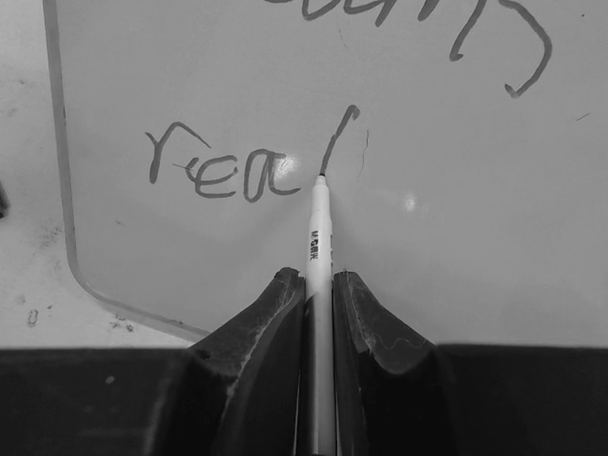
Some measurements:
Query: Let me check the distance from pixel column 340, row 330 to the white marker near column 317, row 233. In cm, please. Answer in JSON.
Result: {"result_cm": 6.6}
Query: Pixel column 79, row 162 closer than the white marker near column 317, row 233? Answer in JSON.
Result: {"result": false}
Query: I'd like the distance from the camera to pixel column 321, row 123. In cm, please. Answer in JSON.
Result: {"result_cm": 18.3}
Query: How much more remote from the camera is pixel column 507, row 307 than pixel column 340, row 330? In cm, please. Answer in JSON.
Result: {"result_cm": 10.1}
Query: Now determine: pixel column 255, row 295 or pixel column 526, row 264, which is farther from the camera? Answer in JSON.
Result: {"result": "pixel column 255, row 295"}
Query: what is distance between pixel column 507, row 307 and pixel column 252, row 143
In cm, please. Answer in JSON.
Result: {"result_cm": 14.9}
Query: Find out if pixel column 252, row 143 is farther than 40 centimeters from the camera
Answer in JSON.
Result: {"result": false}
